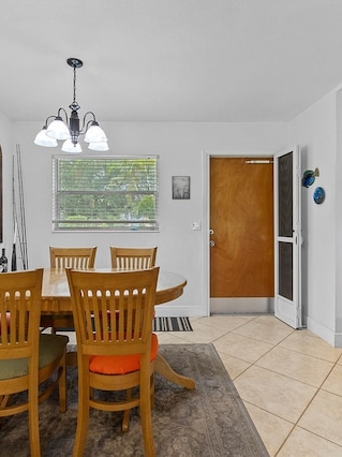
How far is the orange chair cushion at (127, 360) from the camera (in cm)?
161.2
